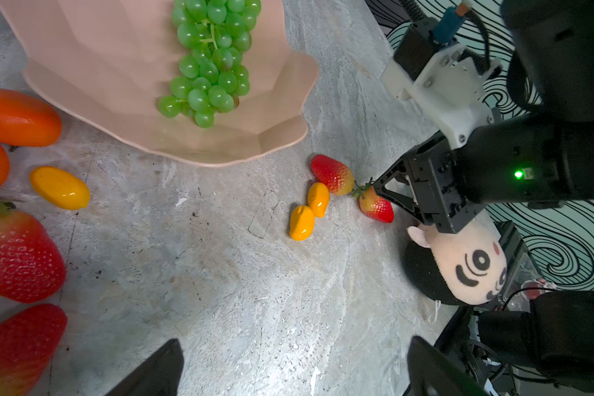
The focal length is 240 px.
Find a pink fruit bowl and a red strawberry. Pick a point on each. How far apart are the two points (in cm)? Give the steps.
Pink fruit bowl: at (104, 49), depth ≈ 20.9 cm
Red strawberry: at (332, 173), depth ≈ 28.4 cm
Offset across the image ≈ 23.3 cm
Depth offset = 28.4 - 20.9 = 7.5 cm
Straight-line distance = sqrt(offset across the image^2 + depth offset^2) = sqrt(23.3^2 + 7.5^2) = 24.5 cm
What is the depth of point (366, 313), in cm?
27.8
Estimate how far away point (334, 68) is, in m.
0.40
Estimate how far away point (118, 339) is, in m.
0.17
